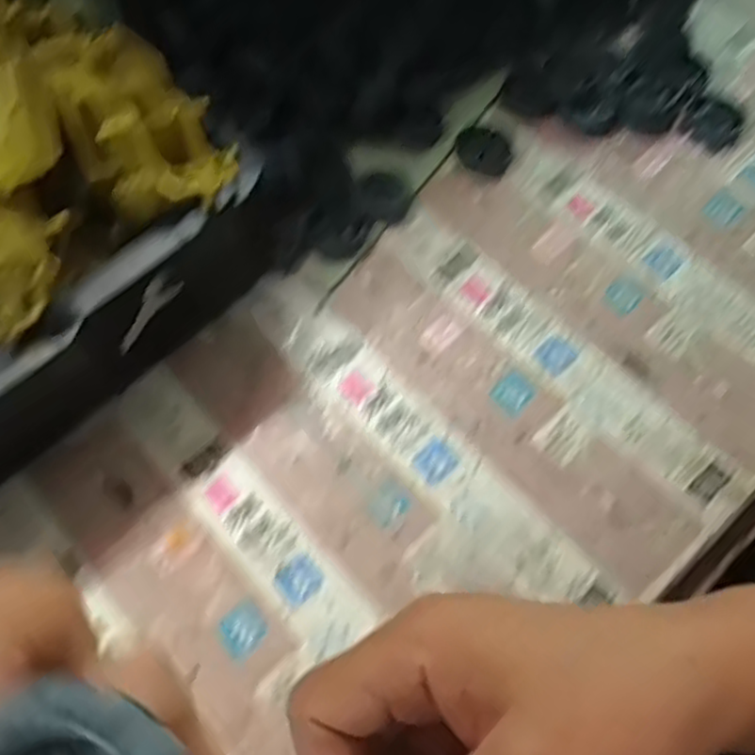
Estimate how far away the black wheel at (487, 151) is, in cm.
49.7
